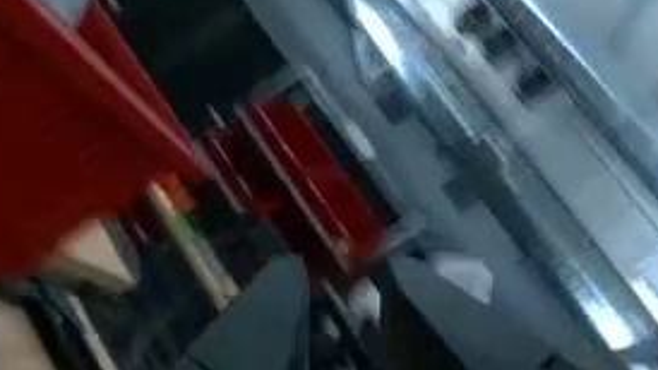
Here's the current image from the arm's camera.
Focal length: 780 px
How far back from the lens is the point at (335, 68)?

Roughly 631.8 centimeters from the viewpoint.

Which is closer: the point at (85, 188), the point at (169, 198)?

Going with the point at (85, 188).

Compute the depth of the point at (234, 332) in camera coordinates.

The depth is 7.9 centimeters.

